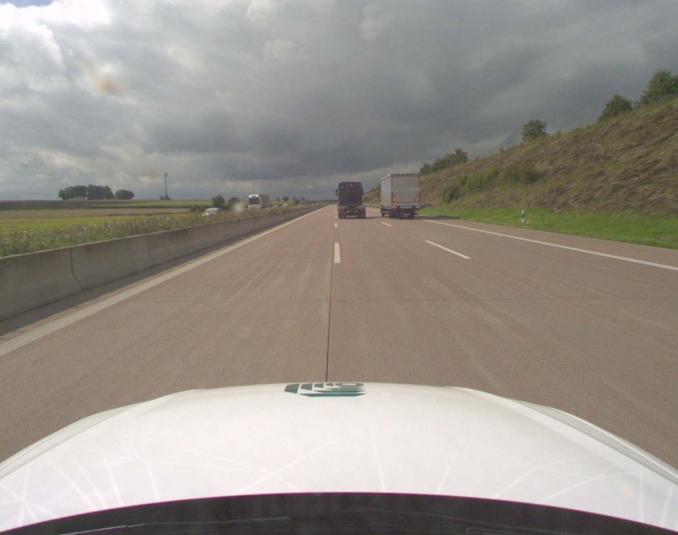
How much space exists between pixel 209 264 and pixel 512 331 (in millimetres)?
8243

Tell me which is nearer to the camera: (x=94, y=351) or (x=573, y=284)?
(x=94, y=351)

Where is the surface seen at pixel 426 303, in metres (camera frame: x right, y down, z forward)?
(1.27, 0.50, 7.34)

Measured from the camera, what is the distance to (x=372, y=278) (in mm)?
9724

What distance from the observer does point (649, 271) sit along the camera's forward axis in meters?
10.5

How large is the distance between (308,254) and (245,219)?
11.5 m

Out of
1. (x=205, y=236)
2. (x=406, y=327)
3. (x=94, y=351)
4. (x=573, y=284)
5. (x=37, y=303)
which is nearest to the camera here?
(x=94, y=351)

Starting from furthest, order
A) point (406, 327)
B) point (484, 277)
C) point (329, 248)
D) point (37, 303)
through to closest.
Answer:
1. point (329, 248)
2. point (484, 277)
3. point (37, 303)
4. point (406, 327)

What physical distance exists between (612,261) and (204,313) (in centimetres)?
1001

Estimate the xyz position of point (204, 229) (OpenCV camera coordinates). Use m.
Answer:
(-4.90, -1.37, 17.30)

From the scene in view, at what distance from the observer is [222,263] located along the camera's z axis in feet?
40.6

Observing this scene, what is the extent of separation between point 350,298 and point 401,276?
8.20ft

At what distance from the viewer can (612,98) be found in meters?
55.1

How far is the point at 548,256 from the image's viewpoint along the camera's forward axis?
43.7 ft

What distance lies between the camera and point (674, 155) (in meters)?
27.9

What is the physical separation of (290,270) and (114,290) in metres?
3.77

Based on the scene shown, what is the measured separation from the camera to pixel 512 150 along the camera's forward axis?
72069 mm

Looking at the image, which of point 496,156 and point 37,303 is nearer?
point 37,303

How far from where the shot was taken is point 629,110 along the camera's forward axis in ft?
145

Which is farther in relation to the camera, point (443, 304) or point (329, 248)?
point (329, 248)

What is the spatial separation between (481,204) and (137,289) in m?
47.4

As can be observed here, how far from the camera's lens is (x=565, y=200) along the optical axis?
1349 inches

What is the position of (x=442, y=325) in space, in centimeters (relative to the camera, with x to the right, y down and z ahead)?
(124, 67, 612)
